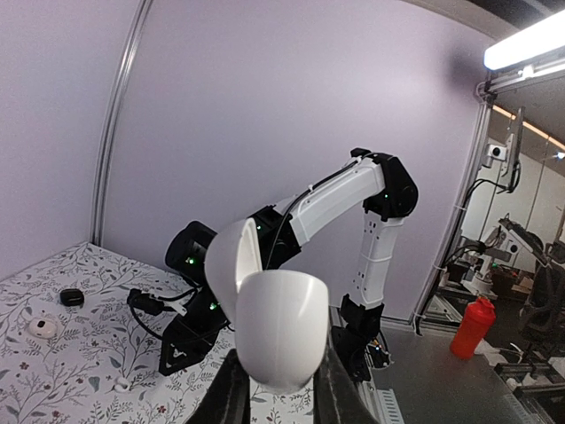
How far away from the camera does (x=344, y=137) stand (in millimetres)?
747

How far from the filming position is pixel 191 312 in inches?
15.38

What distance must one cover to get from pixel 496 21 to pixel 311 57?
2.144 metres

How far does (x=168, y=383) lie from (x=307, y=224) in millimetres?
343

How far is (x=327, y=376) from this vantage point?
0.073 m

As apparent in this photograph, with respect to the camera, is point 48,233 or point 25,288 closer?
point 25,288

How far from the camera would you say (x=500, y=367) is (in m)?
0.608

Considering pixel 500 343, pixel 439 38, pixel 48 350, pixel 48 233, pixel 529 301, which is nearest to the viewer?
pixel 48 350

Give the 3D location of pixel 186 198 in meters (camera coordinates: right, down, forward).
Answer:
(-0.263, -0.037, 0.804)

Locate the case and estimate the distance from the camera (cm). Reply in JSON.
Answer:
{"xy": [278, 327], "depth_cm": 6.7}

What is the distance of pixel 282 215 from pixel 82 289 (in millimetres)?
510

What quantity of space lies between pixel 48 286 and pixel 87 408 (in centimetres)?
34.6

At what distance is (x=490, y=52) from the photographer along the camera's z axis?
539 mm

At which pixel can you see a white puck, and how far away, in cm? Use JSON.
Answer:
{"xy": [42, 327], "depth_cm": 38.4}

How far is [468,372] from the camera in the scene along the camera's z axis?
60.8cm

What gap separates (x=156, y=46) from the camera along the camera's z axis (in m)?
0.728

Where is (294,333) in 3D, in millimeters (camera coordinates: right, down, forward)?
(3, 29, 68)

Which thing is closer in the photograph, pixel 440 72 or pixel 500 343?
pixel 440 72

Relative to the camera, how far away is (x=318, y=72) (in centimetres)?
71.7
